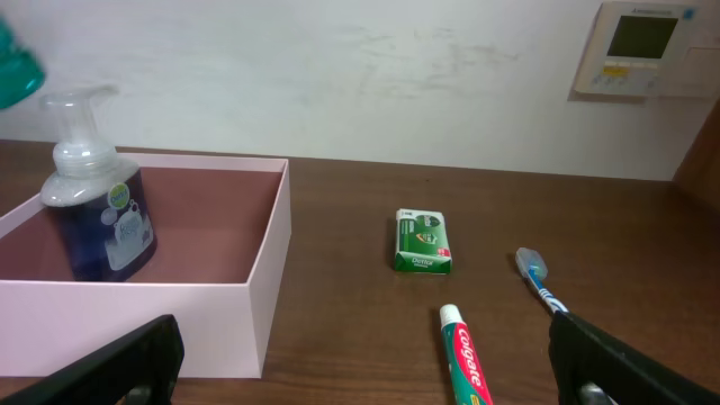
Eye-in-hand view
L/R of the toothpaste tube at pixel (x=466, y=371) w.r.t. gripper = Right.
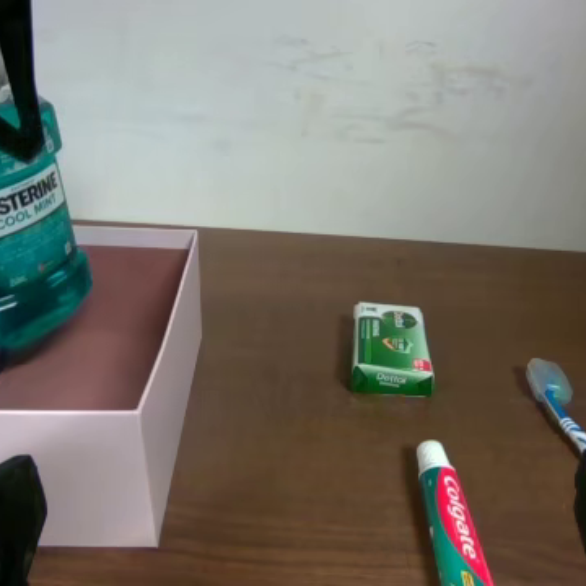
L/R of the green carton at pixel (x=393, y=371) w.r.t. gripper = Right.
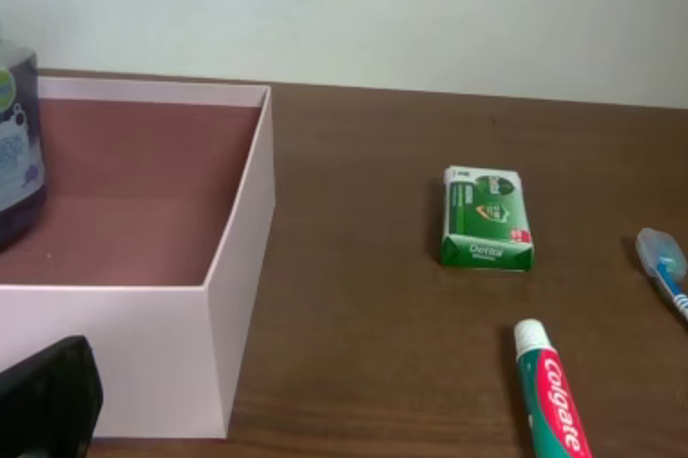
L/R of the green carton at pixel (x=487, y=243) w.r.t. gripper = Right.
